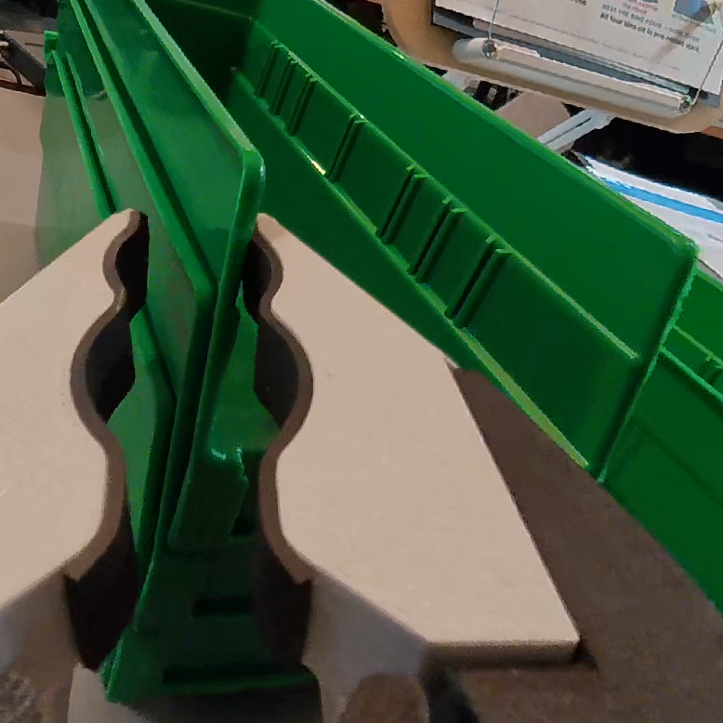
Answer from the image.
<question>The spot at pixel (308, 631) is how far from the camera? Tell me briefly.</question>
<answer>Roughly 7.5 cm from the viewpoint.</answer>
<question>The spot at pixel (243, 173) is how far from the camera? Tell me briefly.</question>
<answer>Roughly 11.8 cm from the viewpoint.</answer>
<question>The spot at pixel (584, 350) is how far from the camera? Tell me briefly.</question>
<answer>Roughly 18.5 cm from the viewpoint.</answer>
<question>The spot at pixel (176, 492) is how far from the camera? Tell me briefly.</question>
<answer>Roughly 13.9 cm from the viewpoint.</answer>
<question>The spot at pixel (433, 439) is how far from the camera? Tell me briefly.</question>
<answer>Roughly 8.9 cm from the viewpoint.</answer>
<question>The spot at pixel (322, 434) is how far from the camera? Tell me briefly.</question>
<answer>Roughly 8.7 cm from the viewpoint.</answer>
